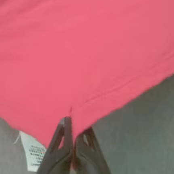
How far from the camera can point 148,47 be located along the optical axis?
21.6cm

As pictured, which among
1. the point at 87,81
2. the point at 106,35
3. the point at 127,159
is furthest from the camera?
the point at 106,35

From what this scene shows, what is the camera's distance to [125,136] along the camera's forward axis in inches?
7.97

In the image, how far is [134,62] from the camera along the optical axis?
212mm

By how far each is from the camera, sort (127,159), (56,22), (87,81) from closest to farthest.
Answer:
(127,159) < (87,81) < (56,22)

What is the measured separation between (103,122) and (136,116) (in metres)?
0.03

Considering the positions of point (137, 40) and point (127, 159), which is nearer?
point (127, 159)

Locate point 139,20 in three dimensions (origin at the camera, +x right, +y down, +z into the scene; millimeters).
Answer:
(58, -74, 237)

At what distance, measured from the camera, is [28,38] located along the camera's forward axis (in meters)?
0.27

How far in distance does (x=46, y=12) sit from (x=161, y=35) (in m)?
0.16

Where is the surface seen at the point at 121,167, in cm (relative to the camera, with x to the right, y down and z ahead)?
(3.3, 7.9, 19.1)

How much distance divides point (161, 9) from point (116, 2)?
0.06 meters

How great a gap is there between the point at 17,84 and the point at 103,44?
0.11 meters

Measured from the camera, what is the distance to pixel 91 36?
248mm

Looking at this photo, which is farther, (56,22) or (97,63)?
(56,22)

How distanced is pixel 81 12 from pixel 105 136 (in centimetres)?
16.7

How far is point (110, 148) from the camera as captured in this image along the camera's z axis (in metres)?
0.20

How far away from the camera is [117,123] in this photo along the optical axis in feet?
0.69

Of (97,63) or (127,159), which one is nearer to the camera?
(127,159)

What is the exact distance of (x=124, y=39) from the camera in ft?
0.76

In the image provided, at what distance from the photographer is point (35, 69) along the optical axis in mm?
245

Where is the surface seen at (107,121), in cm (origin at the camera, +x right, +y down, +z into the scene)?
(2.2, 3.7, 21.4)

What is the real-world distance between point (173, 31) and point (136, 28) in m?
0.04
